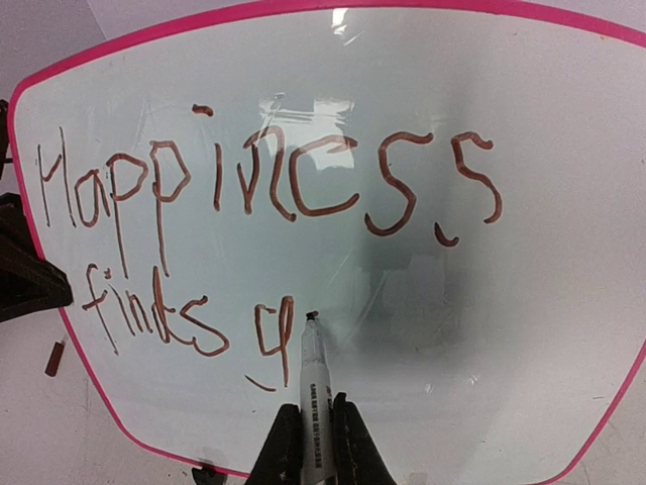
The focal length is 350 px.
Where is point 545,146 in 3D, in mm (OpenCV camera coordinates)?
(86, -37, 107)

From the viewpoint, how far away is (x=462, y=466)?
0.597 ft

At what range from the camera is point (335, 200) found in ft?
0.430

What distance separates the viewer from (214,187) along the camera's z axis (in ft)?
0.451

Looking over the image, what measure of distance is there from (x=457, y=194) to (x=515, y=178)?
2.4cm

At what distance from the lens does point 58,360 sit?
31.6 centimetres

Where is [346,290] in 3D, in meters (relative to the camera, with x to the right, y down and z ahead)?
(0.013, 0.020, 0.145)

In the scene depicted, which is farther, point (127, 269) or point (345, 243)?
point (127, 269)

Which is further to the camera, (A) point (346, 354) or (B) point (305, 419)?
(A) point (346, 354)

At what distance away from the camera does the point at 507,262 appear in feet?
0.419

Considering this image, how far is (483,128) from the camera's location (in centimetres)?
11.0

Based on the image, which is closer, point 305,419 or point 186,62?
point 305,419

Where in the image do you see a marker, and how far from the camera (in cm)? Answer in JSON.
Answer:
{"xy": [311, 379], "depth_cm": 10.5}

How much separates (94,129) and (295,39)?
0.104 m

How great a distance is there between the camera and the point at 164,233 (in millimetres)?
151

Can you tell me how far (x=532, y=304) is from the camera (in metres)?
0.133

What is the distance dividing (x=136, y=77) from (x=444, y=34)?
0.123 m
